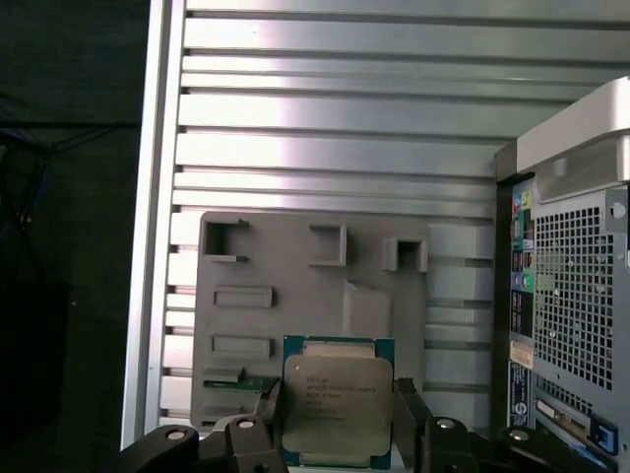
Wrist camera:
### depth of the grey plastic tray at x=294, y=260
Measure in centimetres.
37.2 cm

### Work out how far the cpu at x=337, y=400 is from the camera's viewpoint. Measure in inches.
6.0 in

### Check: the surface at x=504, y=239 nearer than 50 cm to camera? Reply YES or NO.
YES

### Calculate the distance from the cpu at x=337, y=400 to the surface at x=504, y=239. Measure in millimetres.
267 mm

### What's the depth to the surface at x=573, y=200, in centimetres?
26.7 cm

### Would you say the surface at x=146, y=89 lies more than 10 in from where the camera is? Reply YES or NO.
YES

